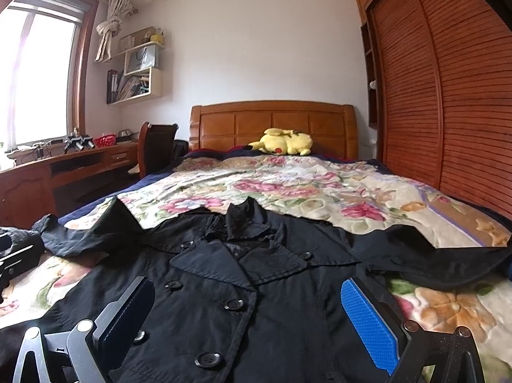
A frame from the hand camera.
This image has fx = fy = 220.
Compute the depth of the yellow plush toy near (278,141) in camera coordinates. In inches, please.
About 62.2 in.
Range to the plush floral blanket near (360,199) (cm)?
Looks like 69.5 cm.
